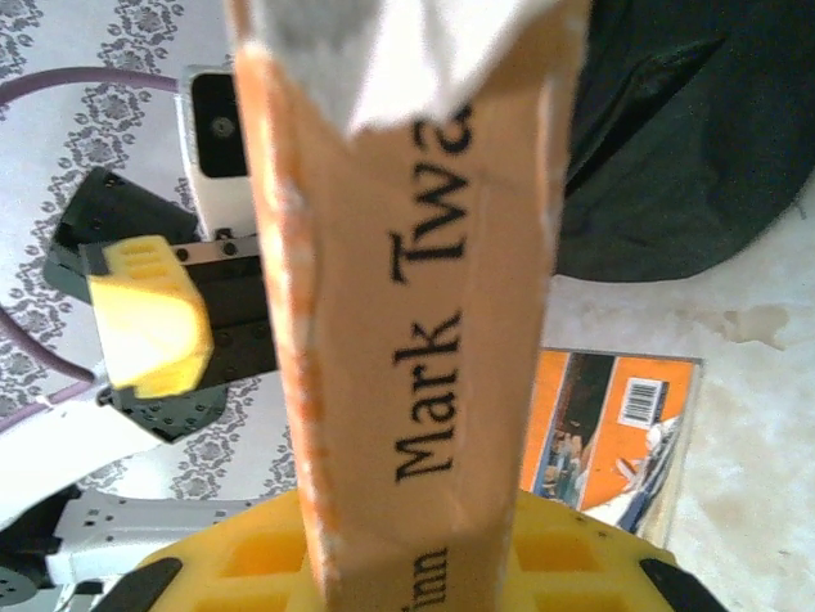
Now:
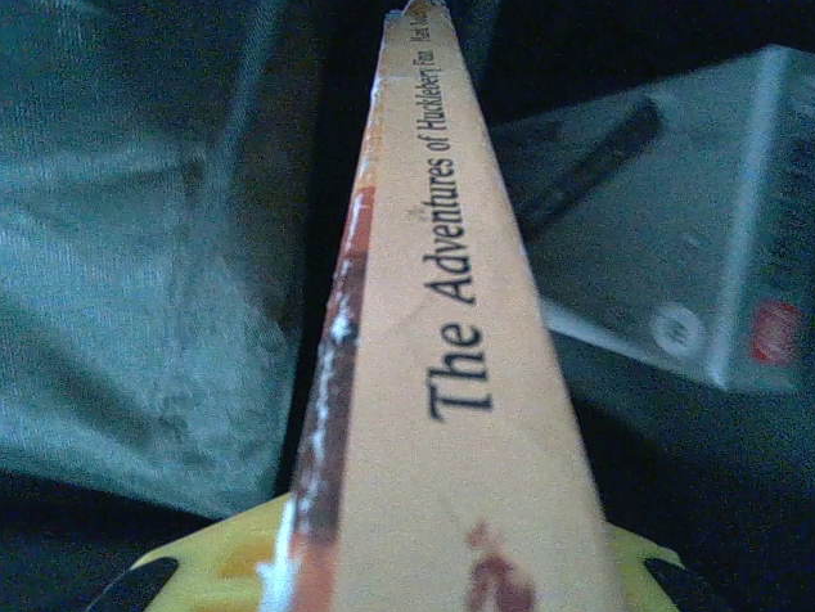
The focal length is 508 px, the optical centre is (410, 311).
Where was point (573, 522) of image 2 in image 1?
moved
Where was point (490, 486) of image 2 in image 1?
moved
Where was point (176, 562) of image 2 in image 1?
on the gripper
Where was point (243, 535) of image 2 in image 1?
on the gripper
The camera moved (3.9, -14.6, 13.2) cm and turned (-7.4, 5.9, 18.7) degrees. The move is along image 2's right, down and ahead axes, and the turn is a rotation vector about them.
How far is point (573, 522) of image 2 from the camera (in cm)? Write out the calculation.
Same point in image 1: it moved, so can't triangulate
Depth by eye ~ 4.3 cm
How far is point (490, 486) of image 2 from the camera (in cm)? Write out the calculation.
Same point in image 1: it moved, so can't triangulate
Depth by eye ~ 4.5 cm
